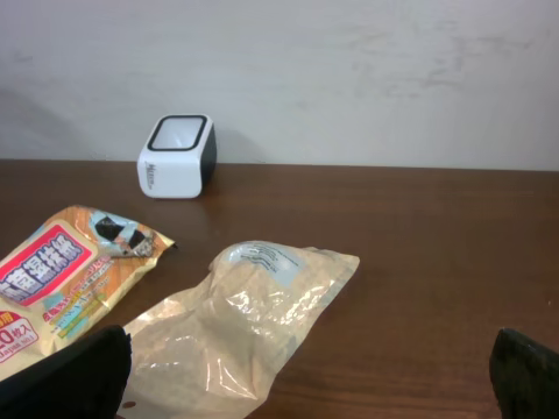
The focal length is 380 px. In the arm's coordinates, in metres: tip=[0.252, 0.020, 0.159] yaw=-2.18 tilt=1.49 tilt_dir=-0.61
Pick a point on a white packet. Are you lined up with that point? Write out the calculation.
White packet: at (217, 338)
Spot straight below the gripper: below the image
Gap right in the image ≈ -0.068 m
Gap up in the image ≈ 0.121 m
Image right, in the arm's axes = (cos(yaw), sin(yaw)) = (cos(-2.18), sin(-2.18)) = (-0.572, -0.820)
Image up, in the arm's axes = (-sin(yaw), cos(yaw)) = (0.820, -0.572)
Move = gap right × image right + gap up × image up = -0.068 × (-0.572, -0.820) + 0.121 × (0.820, -0.572) = (0.138, -0.013) m
New position = tip + move = (0.252, 0.020) + (0.138, -0.013) = (0.390, 0.007) m
Distance to move = √(0.138² + (-0.013)²) = 0.139 m
Lined up (within 0.02 m)? 0.139 ≥ 0.02, so no
